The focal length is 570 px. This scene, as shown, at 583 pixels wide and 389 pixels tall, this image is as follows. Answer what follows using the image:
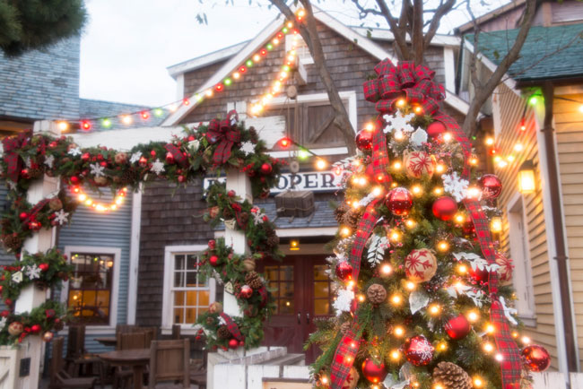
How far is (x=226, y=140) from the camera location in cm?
557

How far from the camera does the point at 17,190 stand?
6.31 metres

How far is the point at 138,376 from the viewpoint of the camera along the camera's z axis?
296 inches

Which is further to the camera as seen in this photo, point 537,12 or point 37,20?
point 537,12

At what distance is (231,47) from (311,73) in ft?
6.11

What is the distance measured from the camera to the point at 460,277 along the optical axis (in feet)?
9.61

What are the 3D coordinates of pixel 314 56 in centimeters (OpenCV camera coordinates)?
(23, -141, 580)

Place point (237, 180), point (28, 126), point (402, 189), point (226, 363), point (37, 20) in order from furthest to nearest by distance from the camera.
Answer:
point (28, 126), point (37, 20), point (237, 180), point (226, 363), point (402, 189)

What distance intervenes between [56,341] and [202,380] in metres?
1.89

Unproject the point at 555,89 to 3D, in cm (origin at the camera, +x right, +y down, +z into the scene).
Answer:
(273, -109, 586)

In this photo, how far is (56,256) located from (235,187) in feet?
7.09

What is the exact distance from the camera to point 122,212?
11.5 m

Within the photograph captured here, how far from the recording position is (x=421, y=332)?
282cm

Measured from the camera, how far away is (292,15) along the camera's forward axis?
5.87 meters

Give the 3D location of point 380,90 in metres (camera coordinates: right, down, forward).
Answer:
(0.54, -0.63, 3.44)

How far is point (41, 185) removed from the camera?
6.29 m

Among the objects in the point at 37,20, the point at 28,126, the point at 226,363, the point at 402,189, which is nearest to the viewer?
the point at 402,189

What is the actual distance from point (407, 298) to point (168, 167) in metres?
3.65

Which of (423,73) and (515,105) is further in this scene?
(515,105)

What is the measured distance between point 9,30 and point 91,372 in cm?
566

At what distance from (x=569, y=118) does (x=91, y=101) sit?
11.4 meters

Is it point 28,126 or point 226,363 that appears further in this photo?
point 28,126

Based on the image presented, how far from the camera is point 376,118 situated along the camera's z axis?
11.2 feet
